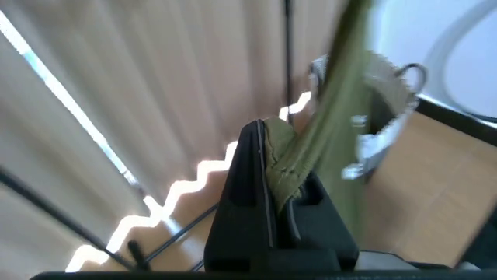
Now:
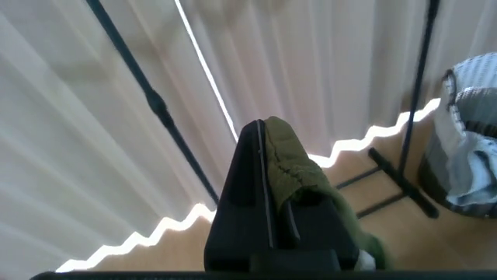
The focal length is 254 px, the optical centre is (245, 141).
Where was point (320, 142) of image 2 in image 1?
[213, 146]
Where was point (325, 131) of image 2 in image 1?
[216, 134]
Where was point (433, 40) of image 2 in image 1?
[295, 39]
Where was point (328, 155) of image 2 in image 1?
[223, 159]
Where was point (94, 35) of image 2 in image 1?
out of view
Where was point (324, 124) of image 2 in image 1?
[214, 127]
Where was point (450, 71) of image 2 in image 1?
[311, 65]
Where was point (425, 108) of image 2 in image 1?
[300, 101]
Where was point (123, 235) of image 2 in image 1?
out of view
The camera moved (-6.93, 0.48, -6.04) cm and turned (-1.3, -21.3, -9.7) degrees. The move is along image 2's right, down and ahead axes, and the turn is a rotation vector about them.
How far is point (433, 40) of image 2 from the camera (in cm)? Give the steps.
In image 1: (295, 39)
Lens distortion: small
With the camera's turn undone = (295, 39) rotated by (1.3, 21.3, 9.7) degrees = (429, 34)
Shift in y = 34 - 40 = -6 px, too small to triangulate
Estimated depth ≈ 102.3 cm
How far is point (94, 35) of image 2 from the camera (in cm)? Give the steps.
In image 1: out of view, so can't triangulate
Estimated depth ≈ 67.5 cm
